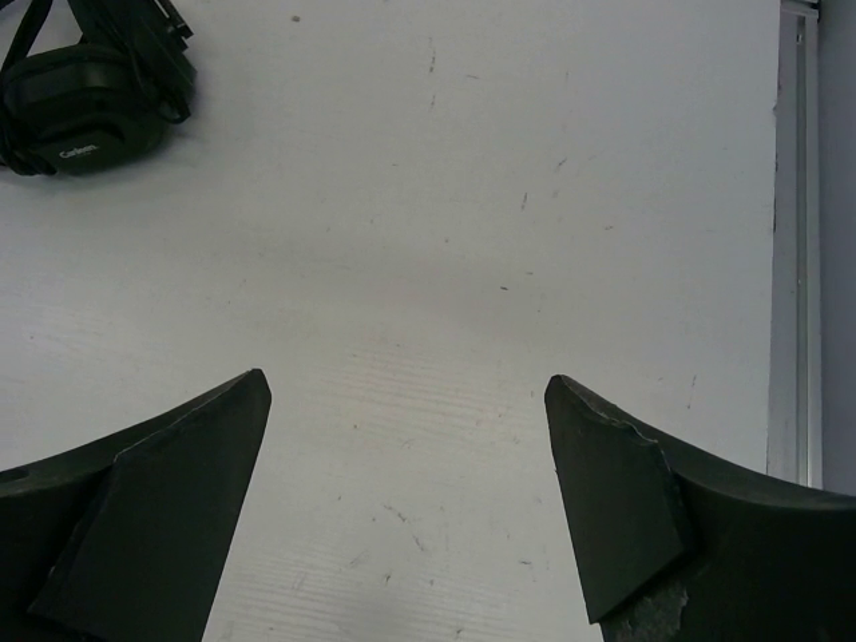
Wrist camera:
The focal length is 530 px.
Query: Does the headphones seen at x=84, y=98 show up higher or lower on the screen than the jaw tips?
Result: higher
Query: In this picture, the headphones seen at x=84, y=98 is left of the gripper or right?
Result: left
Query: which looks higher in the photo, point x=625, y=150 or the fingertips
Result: point x=625, y=150
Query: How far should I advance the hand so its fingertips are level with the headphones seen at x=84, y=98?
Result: 21.1 cm
